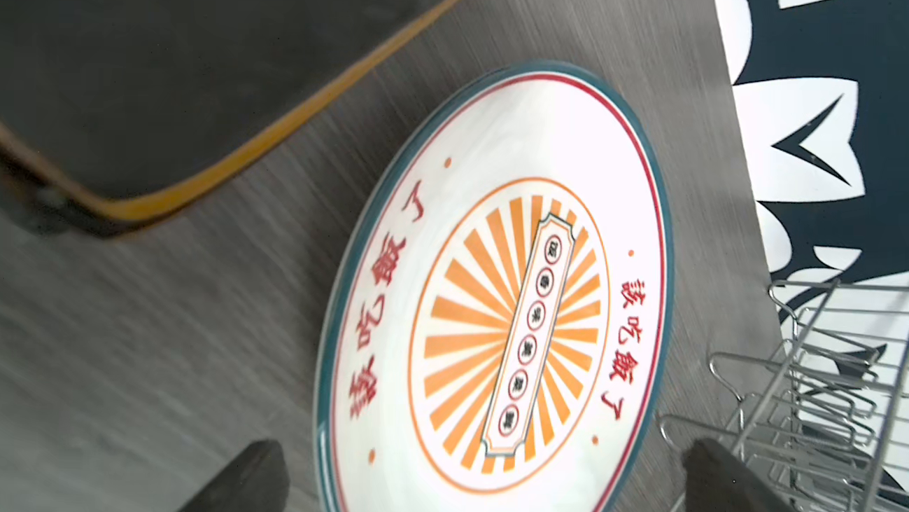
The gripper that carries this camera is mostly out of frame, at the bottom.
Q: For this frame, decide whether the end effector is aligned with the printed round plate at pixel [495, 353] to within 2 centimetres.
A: No.
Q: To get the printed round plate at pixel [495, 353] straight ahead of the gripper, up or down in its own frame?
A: Down.
